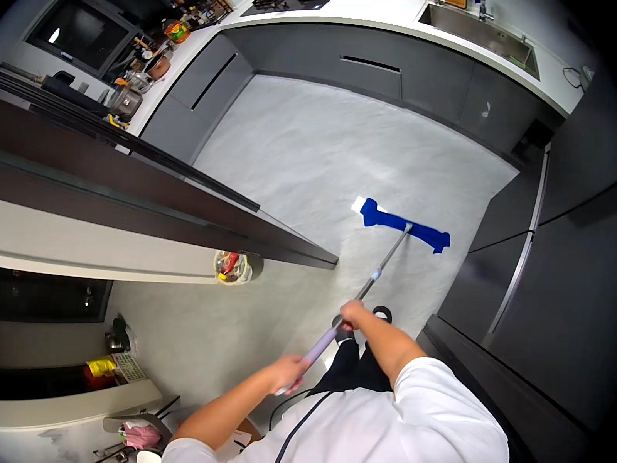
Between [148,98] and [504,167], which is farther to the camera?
[148,98]

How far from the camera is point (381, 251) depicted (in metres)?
1.374

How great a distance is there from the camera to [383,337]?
1.543 feet

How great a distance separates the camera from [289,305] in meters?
1.727

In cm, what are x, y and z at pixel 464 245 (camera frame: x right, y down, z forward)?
(92.2, 7.0, 117.1)

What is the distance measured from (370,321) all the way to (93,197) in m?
0.603

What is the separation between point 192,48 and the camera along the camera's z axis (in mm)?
1324

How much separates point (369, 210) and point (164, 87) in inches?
69.91

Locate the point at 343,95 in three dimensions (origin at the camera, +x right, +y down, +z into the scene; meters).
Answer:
(0.294, -1.063, 1.621)

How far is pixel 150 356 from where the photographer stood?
1665mm

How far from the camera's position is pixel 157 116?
1.424 metres

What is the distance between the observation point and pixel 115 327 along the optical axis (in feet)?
5.983

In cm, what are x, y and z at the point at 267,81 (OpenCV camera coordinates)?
(-34.6, -140.4, 185.5)

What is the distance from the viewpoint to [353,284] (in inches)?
55.15

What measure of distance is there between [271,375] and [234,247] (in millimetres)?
293

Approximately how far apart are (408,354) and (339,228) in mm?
1148

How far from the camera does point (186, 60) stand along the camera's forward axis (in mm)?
1336

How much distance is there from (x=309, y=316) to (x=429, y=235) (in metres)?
1.227

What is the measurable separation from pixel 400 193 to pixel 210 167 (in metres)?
1.493
